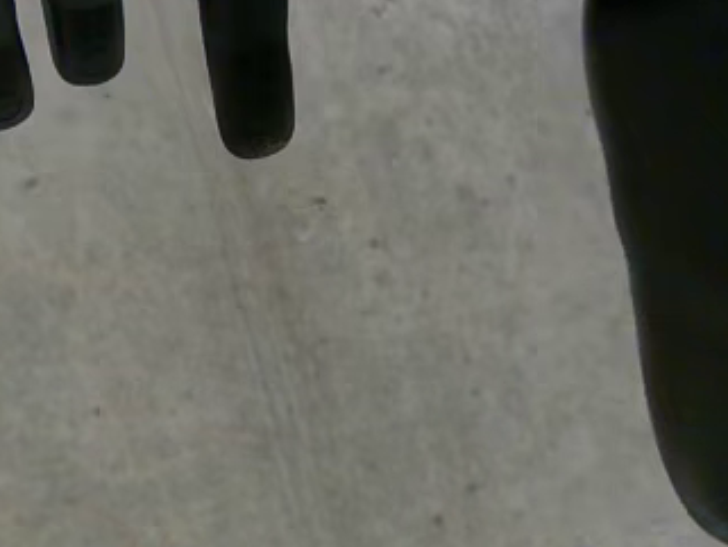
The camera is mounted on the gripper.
[request] how far away is the spot at pixel [200, 257] from the camera in this shot
Answer in a sentence.
[reply] The spot at pixel [200, 257] has a depth from the camera of 673 millimetres.
[request] What distance separates the spot at pixel [590, 232] from the spot at pixel [386, 57]? Answer in a sentence.
[reply] The real-world distance between the spot at pixel [590, 232] and the spot at pixel [386, 57] is approximately 233 millimetres.
[request] Distance, the spot at pixel [391, 368] to the spot at pixel [168, 343]? Answer in a sentence.
[reply] The real-world distance between the spot at pixel [391, 368] and the spot at pixel [168, 343] is approximately 182 millimetres.
[request] closer to camera: the spot at pixel [168, 343] or the spot at pixel [590, 232]? Answer in a sentence.
[reply] Of the spot at pixel [168, 343] and the spot at pixel [590, 232], the one in front from the camera's view is the spot at pixel [168, 343].
[request] the depth at the spot at pixel [391, 368]? Tell me briefly.
[reply] The depth of the spot at pixel [391, 368] is 722 millimetres.
[request] From where this photo was taken, how far away is the spot at pixel [348, 250]? Answer in a sentence.
[reply] From the look of it, the spot at pixel [348, 250] is 720 millimetres from the camera.
